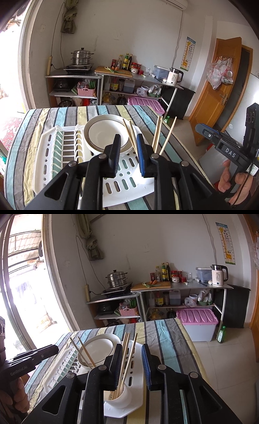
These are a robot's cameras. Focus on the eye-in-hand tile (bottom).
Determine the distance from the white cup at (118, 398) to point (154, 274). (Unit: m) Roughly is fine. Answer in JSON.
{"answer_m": 1.5}
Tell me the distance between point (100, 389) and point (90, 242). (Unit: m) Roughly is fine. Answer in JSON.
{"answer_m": 1.8}
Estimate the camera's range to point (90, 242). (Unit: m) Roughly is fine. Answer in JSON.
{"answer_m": 1.2}
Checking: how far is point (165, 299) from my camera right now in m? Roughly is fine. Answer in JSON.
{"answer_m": 1.4}
